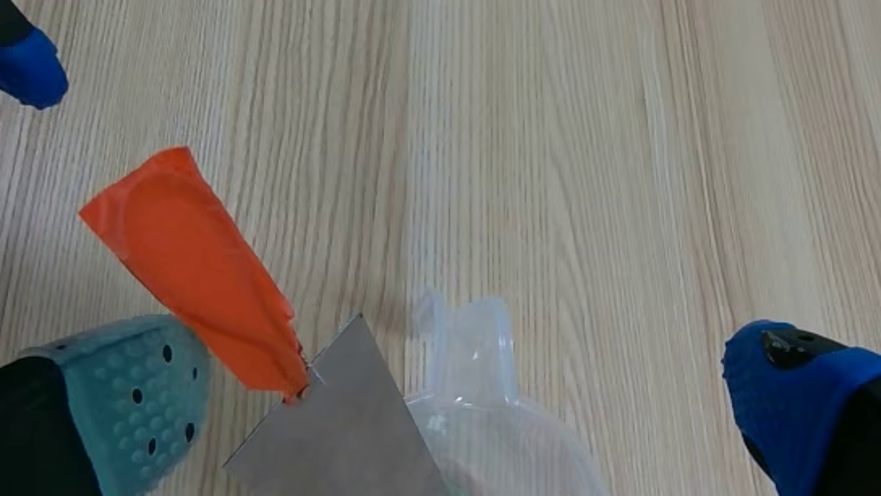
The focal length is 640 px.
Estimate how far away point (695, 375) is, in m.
0.328
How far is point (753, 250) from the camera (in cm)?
36.7
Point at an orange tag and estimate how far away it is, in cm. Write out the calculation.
Position in the image: (203, 276)
Endpoints: (171, 312), (255, 254)
Span in pixels = sqrt((255 - 171)^2 + (312 - 254)^2) = 102 px
Real span: about 1.5 cm
Depth = focal length * real span / span in pixels = 640 * 1.5 / 102 = 9.4 cm
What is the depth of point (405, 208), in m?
0.301
